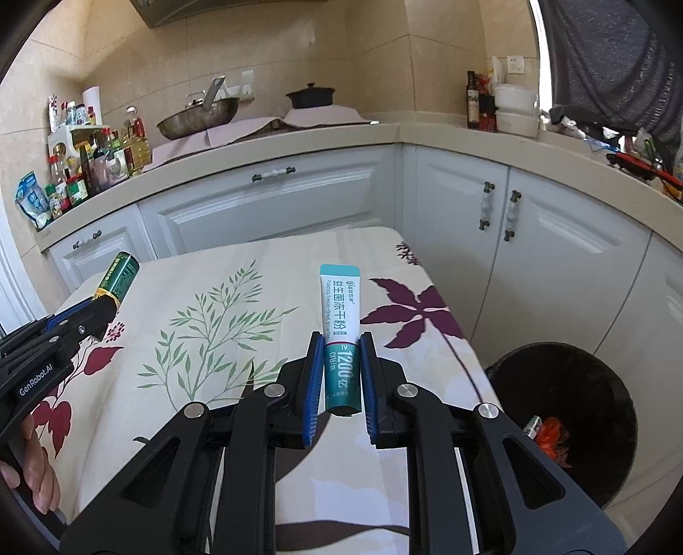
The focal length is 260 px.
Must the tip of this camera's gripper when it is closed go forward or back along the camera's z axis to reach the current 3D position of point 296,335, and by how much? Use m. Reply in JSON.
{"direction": "forward", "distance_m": 0.134}

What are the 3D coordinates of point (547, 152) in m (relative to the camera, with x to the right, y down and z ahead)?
(0.364, -0.219, 0.325)

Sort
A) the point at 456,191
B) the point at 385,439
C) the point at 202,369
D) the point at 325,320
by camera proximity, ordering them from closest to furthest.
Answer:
the point at 385,439 → the point at 325,320 → the point at 202,369 → the point at 456,191

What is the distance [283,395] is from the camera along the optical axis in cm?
7.5

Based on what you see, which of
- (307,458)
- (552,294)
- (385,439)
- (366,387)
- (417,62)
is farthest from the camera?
(417,62)

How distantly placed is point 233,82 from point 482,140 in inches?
38.74

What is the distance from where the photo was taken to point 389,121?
0.915m

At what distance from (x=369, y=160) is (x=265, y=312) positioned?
0.612 metres

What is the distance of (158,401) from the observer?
19.0cm

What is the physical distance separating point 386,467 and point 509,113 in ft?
3.433

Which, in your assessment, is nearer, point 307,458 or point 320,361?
point 320,361

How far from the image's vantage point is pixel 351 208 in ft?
2.635

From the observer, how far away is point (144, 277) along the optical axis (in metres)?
0.403

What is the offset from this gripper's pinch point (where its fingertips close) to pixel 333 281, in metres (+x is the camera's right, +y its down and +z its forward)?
(-0.007, -0.033, 0.019)

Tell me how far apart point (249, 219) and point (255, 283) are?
39.6 centimetres

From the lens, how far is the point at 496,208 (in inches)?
20.10

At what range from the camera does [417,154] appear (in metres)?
0.706

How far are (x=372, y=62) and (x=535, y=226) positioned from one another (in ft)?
3.096

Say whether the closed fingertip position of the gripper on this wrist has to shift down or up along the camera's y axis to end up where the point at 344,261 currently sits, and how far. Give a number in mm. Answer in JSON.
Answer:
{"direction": "up", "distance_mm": 57}

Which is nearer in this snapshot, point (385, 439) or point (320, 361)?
point (385, 439)

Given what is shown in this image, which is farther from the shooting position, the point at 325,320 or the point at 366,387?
the point at 325,320

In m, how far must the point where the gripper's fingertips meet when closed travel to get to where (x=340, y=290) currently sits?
0.032

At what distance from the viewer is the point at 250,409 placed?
0.218ft

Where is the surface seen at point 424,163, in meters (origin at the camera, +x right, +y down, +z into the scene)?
(0.238, -0.326, 0.692)

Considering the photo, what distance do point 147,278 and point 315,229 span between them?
19.80 inches

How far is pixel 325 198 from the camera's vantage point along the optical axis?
29.51 inches

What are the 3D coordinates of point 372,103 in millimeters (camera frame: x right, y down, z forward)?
(128, -757, 982)
